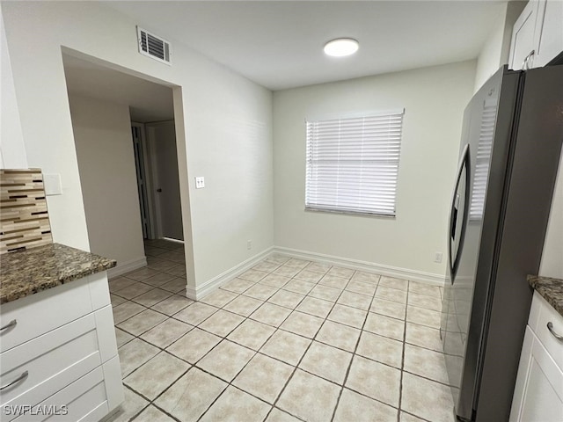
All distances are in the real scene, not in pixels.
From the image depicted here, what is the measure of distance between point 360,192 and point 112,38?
2.78 m

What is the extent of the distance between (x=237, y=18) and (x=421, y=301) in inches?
118

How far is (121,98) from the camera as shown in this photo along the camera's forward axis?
2.97 m

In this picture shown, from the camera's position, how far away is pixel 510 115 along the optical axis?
1034 mm

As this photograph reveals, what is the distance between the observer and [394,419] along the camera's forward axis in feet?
4.51

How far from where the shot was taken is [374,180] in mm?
3096

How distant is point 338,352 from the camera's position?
1880 mm

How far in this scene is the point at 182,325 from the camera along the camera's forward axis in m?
2.20

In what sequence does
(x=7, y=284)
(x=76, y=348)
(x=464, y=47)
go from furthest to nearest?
(x=464, y=47) → (x=76, y=348) → (x=7, y=284)

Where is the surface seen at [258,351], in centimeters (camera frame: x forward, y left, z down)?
(189, 17, 105)

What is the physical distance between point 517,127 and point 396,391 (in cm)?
156

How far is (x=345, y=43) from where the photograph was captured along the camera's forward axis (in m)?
2.13

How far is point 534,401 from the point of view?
1.00 metres

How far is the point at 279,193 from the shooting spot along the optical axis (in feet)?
12.4

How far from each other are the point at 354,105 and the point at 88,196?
11.1 ft

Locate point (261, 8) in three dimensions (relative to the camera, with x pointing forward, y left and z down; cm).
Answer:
(169, 13, -136)

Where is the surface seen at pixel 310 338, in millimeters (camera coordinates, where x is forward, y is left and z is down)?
(2027, -229, 1027)

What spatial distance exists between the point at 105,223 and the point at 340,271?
3.08 meters

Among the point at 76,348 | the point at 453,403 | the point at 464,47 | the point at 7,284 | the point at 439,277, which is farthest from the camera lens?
the point at 439,277

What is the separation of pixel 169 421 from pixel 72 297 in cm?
85

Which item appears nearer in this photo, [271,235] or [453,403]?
[453,403]

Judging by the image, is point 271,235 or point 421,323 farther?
point 271,235

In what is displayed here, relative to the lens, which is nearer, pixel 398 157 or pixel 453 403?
pixel 453 403
